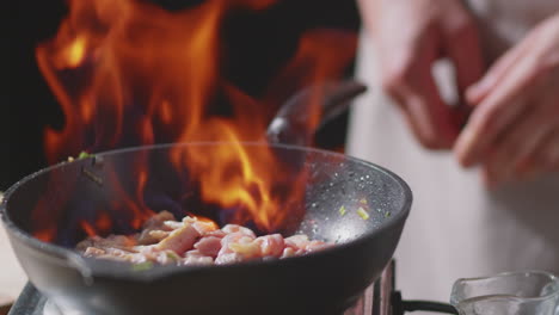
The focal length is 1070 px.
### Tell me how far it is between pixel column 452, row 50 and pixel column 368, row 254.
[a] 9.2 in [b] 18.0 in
[b]

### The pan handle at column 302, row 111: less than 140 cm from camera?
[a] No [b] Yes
[b]

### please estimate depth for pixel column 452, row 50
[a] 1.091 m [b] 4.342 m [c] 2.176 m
[a]

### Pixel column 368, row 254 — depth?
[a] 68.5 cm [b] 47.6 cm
[a]

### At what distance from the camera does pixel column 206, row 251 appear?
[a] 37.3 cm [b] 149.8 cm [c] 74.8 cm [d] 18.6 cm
[c]

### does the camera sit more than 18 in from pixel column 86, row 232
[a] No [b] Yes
[b]

